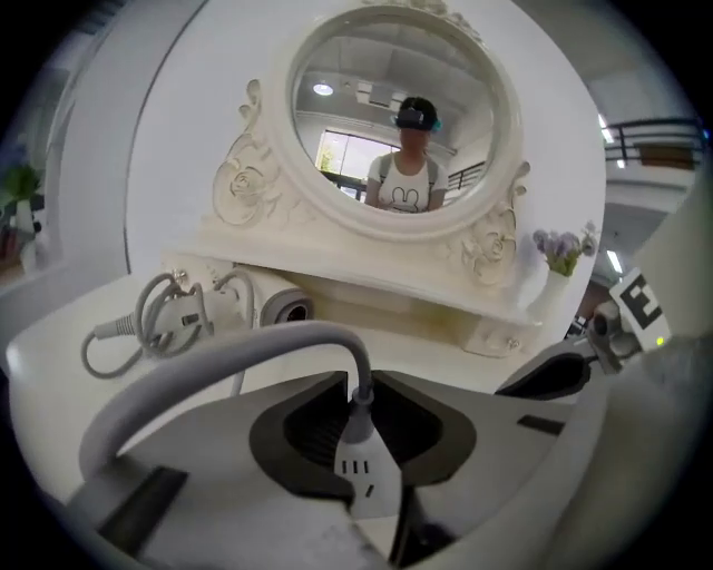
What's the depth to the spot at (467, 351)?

10.2 inches

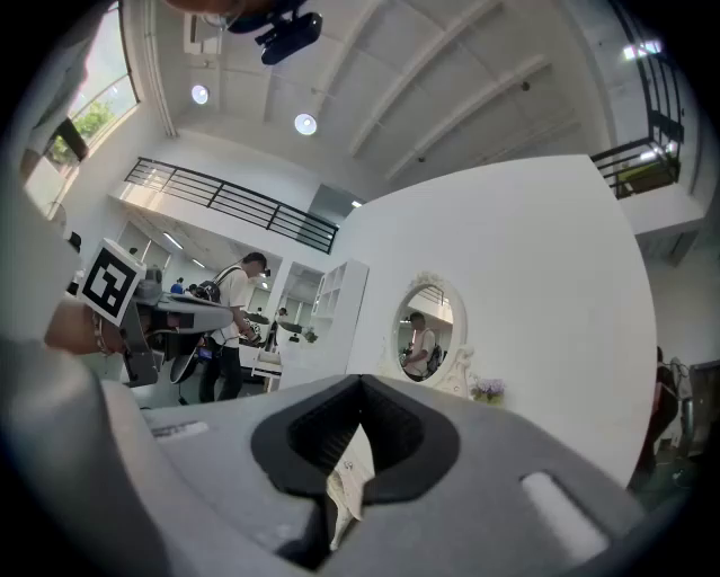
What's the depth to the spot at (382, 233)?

74.8 inches

